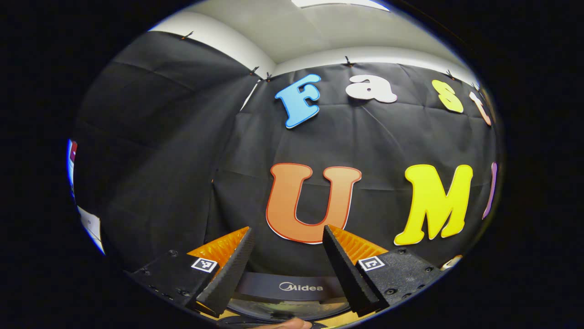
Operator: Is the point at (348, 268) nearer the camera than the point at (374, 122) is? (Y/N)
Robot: Y
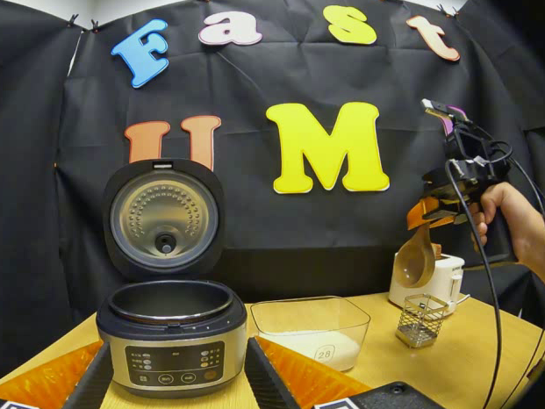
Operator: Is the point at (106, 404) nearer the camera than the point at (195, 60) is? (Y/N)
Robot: Y
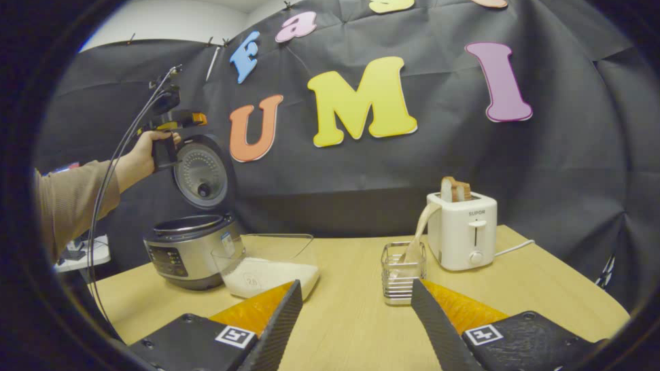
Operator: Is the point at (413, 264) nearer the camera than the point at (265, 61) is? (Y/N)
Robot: Y
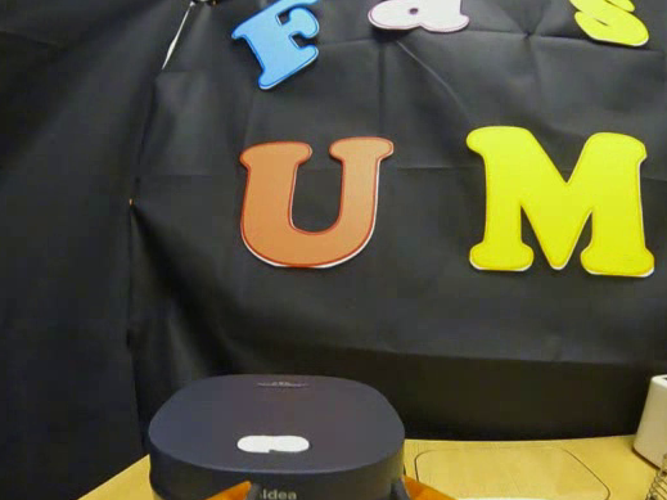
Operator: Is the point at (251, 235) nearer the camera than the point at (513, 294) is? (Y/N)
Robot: N
